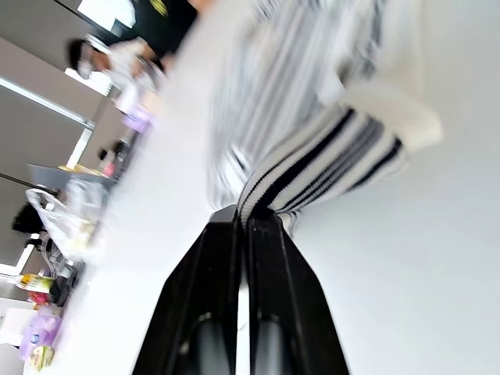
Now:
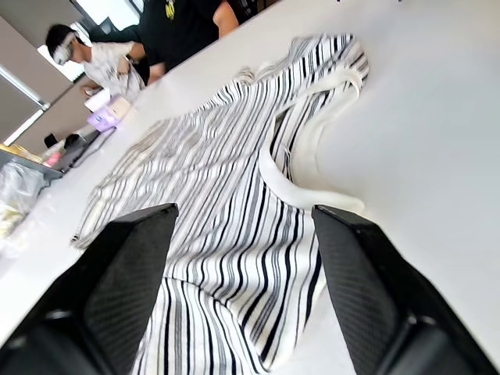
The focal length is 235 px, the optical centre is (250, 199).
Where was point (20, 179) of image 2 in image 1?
[85, 193]
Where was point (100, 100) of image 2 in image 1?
[129, 99]
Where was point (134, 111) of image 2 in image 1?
[162, 100]
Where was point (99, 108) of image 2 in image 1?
[130, 107]
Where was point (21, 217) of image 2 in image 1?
[94, 227]
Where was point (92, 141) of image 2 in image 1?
[132, 143]
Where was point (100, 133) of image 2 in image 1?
[138, 132]
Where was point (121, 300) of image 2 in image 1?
on the gripper
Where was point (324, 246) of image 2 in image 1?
on the gripper
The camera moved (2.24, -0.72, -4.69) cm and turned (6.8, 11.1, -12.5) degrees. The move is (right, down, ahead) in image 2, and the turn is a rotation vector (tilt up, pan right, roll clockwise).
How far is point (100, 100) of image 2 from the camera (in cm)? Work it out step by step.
In image 1: (129, 99)
Lens distortion: small
Without the rotation = (129, 99) rotated by (-6.8, -11.1, 12.5) degrees = (98, 91)
Parallax in y = 91 − 100 = -9 px, too small to triangulate
Estimated depth ≈ 82.9 cm
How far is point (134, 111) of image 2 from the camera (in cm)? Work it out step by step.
In image 1: (162, 100)
Lens distortion: small
Without the rotation = (162, 100) rotated by (-6.8, -11.1, 12.5) degrees = (134, 102)
Parallax in y = 102 − 111 = -9 px, too small to triangulate
Estimated depth ≈ 78.6 cm
